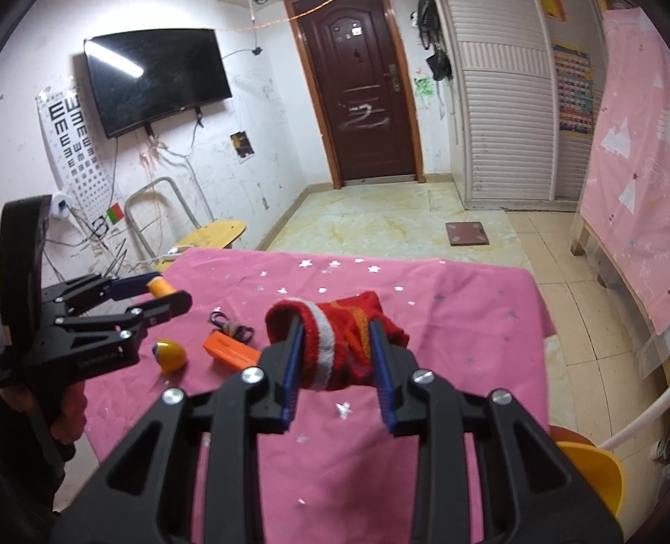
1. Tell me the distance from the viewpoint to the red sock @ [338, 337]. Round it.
The red sock @ [338, 337] sits about 11 cm away.
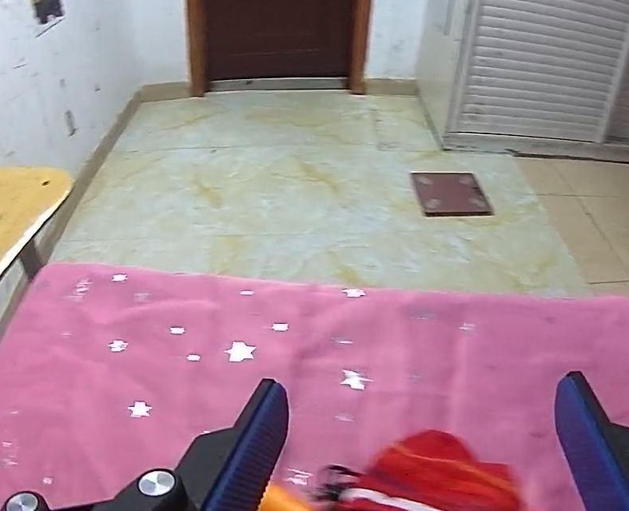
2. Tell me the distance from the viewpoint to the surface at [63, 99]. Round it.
The surface at [63, 99] sits about 157 cm away.
